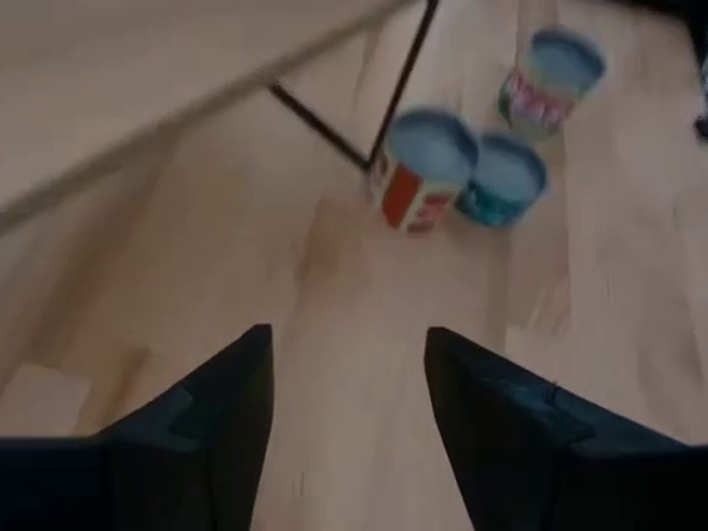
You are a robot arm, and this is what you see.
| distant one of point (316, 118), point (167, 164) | Point (316, 118). |
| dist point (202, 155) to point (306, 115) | 0.090 meters. |
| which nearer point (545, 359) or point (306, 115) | Point (545, 359). |
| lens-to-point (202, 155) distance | 0.336 meters. |
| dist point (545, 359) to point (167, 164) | 0.285 meters. |
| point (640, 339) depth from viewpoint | 0.341 meters. |
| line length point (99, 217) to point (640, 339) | 0.372 meters. |
